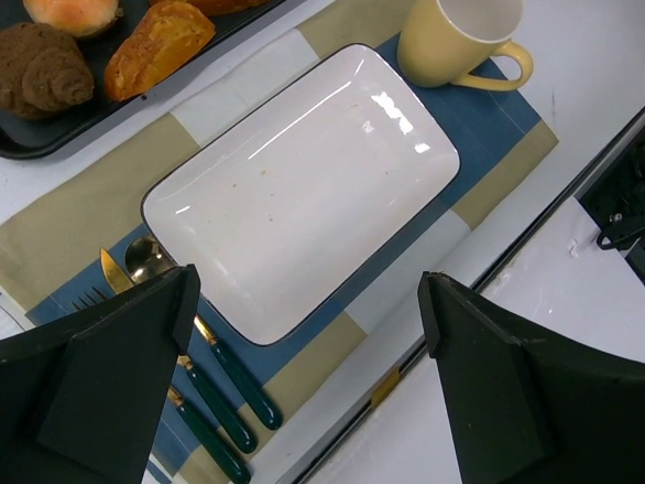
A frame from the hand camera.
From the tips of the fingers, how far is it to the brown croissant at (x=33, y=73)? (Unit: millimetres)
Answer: 270 millimetres.
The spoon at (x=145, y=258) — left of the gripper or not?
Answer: Yes.
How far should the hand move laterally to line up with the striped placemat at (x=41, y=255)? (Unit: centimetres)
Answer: Left by 20.7 centimetres.
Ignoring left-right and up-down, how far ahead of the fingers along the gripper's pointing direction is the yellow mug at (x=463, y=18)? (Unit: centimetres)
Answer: 31.2 centimetres.
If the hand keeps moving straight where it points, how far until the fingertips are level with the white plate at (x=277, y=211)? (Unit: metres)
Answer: 0.164 metres.
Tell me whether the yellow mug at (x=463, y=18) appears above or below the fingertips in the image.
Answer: Above.
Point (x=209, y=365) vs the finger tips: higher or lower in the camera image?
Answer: Lower.
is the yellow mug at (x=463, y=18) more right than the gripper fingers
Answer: Yes.
